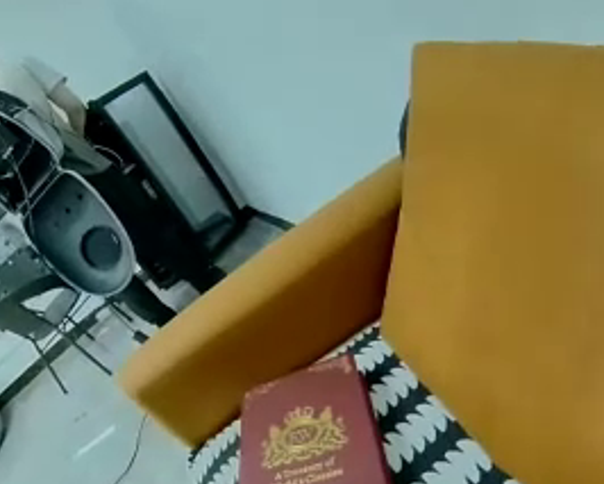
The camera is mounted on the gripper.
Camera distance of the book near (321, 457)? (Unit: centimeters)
32.1
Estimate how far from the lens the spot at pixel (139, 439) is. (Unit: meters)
1.000
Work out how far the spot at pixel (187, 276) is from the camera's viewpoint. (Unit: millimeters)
1553
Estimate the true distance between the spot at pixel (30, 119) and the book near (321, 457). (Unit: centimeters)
119.0
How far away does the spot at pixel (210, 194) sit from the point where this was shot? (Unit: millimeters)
1972
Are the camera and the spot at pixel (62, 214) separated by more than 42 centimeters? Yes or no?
yes
